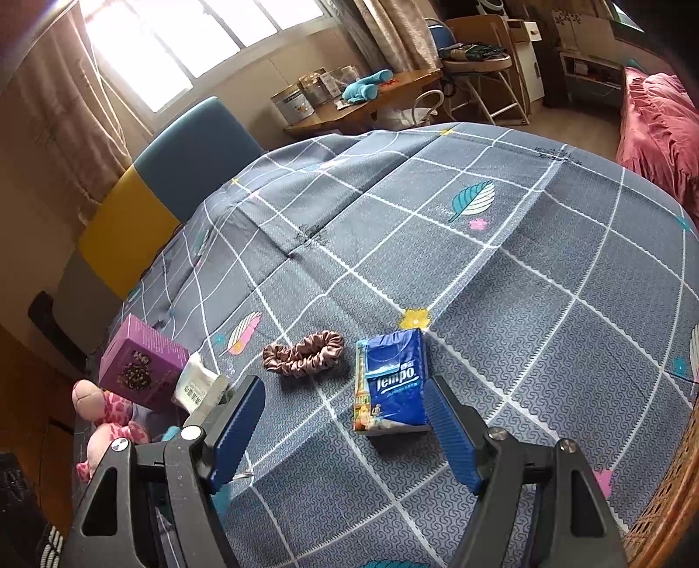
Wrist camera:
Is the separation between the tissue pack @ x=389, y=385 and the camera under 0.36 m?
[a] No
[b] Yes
[b]

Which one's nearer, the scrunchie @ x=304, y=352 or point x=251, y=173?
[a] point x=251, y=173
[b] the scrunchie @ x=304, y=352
[b]

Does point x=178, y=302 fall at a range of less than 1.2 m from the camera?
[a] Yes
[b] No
[a]

